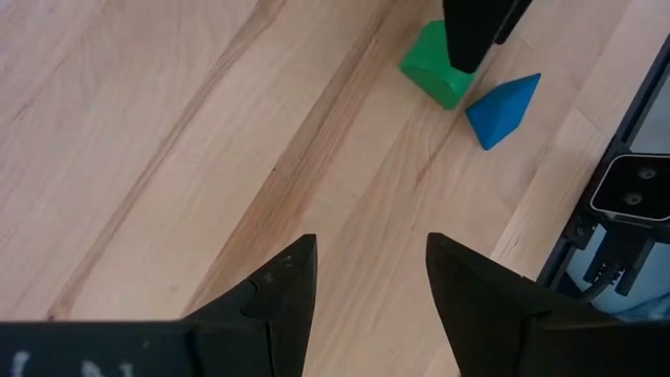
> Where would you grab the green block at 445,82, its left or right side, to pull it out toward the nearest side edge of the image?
right
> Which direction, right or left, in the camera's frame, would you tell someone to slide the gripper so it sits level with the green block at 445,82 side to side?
right
